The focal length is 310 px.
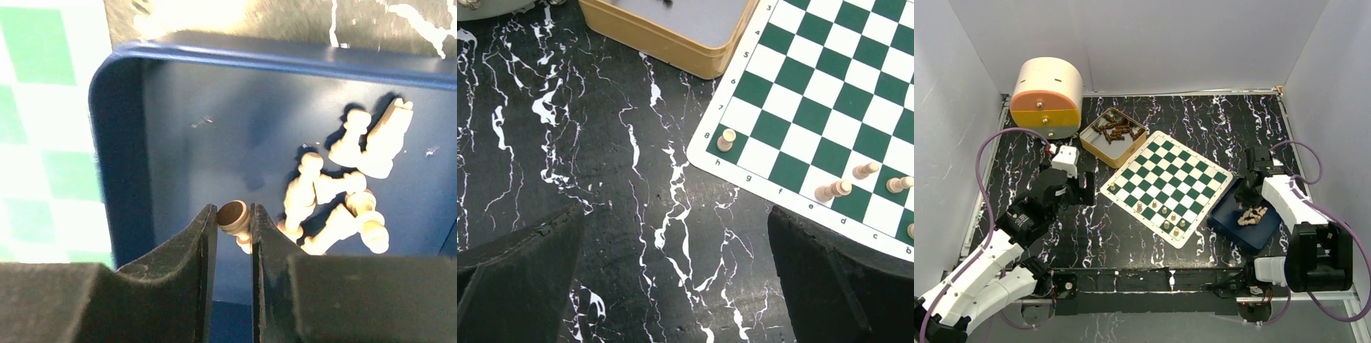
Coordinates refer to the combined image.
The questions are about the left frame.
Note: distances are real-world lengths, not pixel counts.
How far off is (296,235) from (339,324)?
0.155 m

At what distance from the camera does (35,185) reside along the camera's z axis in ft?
0.664

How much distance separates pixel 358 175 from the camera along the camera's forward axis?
16.1 cm

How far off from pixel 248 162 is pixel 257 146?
11 mm

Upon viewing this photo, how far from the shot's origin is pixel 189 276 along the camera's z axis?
0.071 m

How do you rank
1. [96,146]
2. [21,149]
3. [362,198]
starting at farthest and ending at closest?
[21,149]
[362,198]
[96,146]

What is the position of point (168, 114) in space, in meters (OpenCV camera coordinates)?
(-0.032, -0.030, 0.167)

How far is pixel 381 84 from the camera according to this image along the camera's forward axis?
0.473ft

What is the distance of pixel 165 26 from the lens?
149mm

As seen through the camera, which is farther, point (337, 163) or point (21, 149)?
point (21, 149)

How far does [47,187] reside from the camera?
20.2 centimetres

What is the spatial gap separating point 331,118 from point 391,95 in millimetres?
30

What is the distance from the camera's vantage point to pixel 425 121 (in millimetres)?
150

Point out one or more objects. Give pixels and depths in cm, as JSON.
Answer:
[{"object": "dark blue rectangular tray", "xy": [125, 143], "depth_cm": 14.2}]

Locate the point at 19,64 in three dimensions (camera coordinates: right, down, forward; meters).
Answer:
(-0.107, -0.055, 0.166)

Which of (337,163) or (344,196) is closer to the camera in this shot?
(337,163)

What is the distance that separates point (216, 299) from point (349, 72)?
193 millimetres

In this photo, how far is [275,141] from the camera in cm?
16.6
